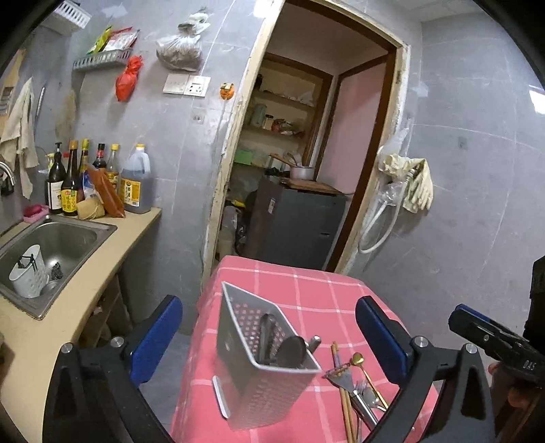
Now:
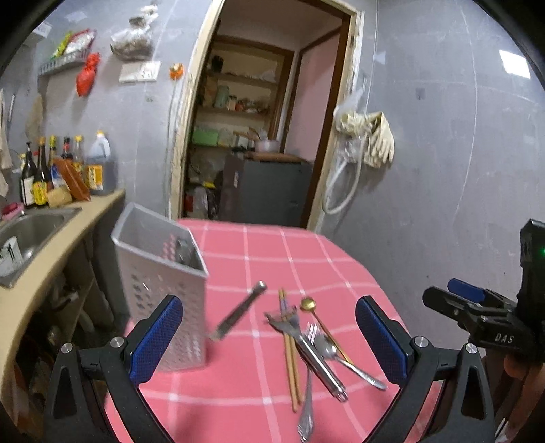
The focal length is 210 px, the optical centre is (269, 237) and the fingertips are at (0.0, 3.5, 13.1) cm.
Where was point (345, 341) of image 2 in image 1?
[385, 391]
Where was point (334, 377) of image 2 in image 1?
[376, 420]
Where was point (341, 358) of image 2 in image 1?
[381, 405]
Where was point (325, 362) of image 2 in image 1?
[371, 409]
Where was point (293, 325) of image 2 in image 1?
[347, 381]
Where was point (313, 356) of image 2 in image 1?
[363, 406]
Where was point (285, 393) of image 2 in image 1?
[344, 439]
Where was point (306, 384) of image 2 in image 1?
[357, 429]
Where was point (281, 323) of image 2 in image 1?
[337, 378]
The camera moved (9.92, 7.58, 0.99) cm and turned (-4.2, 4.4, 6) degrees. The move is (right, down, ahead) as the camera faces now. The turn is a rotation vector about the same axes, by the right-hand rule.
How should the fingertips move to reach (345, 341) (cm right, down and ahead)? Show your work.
Match in image 1: (385, 391)
Lens distortion: too large to triangulate
Depth ≈ 28.9 cm
Right of the camera ≈ 12.2 cm
Down from the camera ≈ 16.6 cm
From the fingertips = (right, down, depth) - fingertips = (12.2, 16.6, 28.9) - (0.0, 3.5, 13.1) = (12.2, 13.1, 15.8) cm
Is that point where the fingertips would close? no
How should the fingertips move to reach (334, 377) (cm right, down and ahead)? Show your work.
Match in image 1: (376, 420)
Lens distortion: too large to triangulate
Depth ≈ 21.4 cm
Right of the camera ≈ 8.3 cm
Down from the camera ≈ 17.9 cm
From the fingertips = (right, down, depth) - fingertips = (8.3, 17.9, 21.4) - (0.0, 3.5, 13.1) = (8.3, 14.4, 8.3) cm
Is that point where the fingertips would close? no
